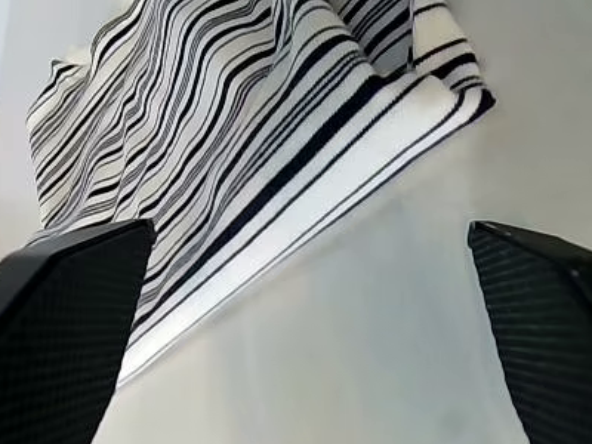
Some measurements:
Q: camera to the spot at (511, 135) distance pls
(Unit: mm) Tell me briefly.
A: Around 101mm.
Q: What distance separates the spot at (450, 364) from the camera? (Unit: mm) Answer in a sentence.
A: I'd estimate 106mm.
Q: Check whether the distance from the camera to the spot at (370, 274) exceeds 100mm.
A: yes
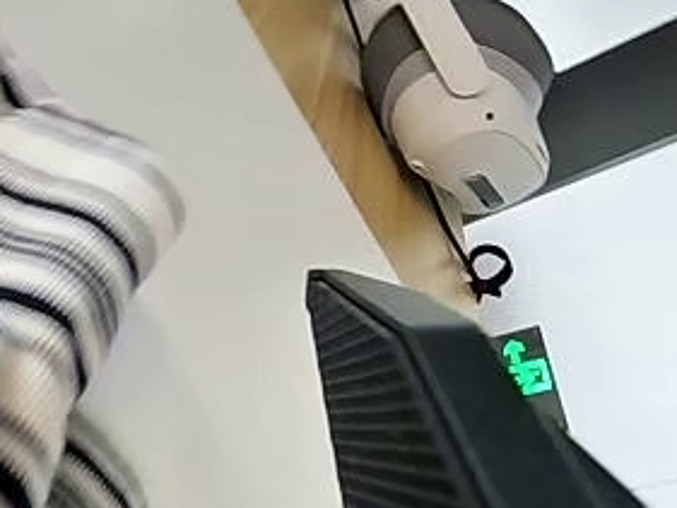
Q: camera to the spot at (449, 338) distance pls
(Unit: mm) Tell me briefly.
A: Around 76mm.
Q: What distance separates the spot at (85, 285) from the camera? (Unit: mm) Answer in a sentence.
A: I'd estimate 129mm.
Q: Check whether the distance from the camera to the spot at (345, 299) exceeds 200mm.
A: no
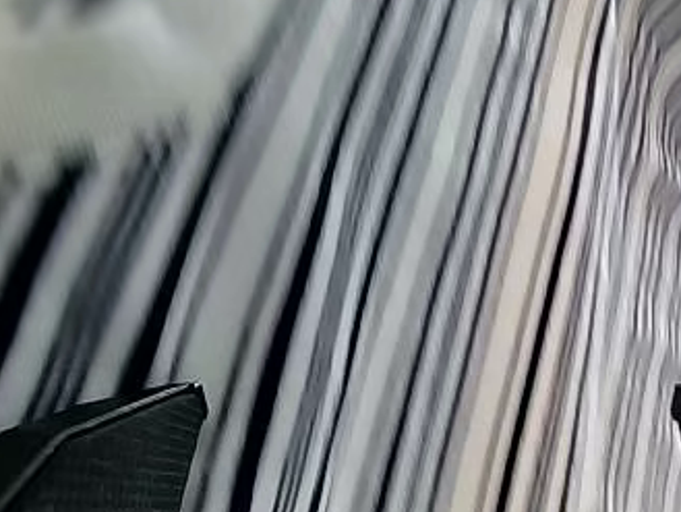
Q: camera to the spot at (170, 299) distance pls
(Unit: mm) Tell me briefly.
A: Around 109mm.
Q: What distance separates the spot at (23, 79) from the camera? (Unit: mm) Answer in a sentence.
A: I'd estimate 105mm.
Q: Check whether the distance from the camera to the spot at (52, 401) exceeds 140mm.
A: no
